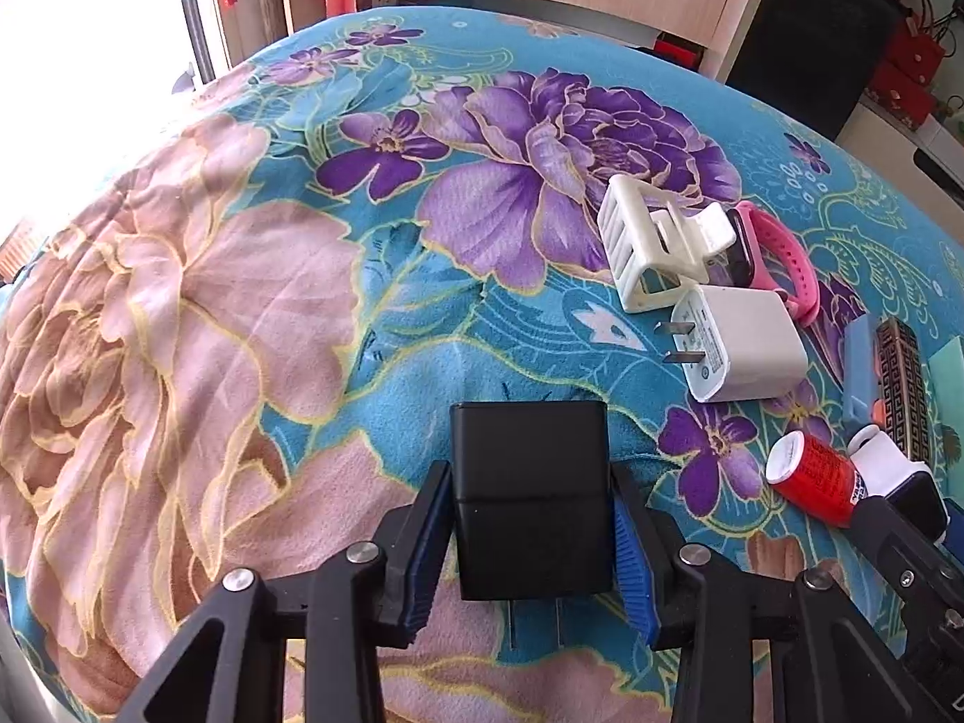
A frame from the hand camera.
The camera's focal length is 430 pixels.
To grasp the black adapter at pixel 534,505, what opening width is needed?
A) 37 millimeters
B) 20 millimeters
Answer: A
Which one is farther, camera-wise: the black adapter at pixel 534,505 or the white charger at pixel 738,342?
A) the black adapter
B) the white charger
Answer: B
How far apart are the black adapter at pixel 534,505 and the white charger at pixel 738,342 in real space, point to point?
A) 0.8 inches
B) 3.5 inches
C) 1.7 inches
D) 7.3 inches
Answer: B
